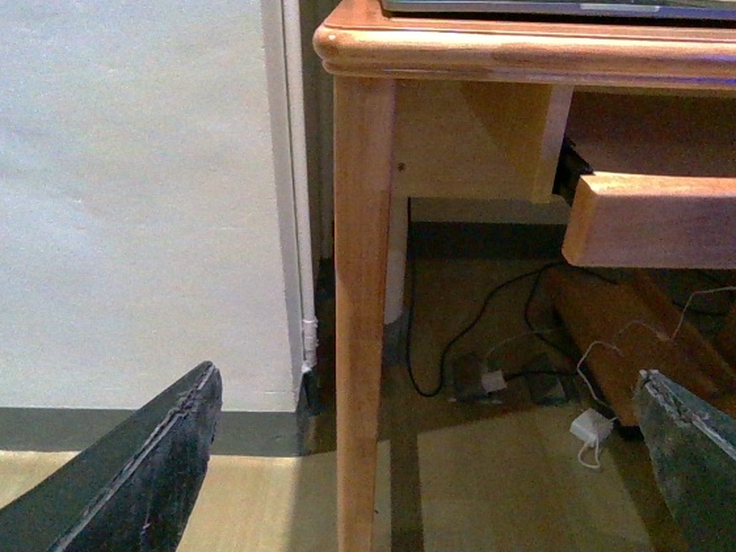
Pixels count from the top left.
Length of the straight line joining the white adapter near column 591, row 428 and the spot at column 70, row 213? Report lengths in mm.
approx. 908 mm
distance from the spot at column 81, row 12 to the white wall near column 121, row 165? Report lengths in mm.
approx. 175 mm
Check whether the white wall near column 121, row 165 lies at a greater depth than the white adapter near column 591, row 428.
no
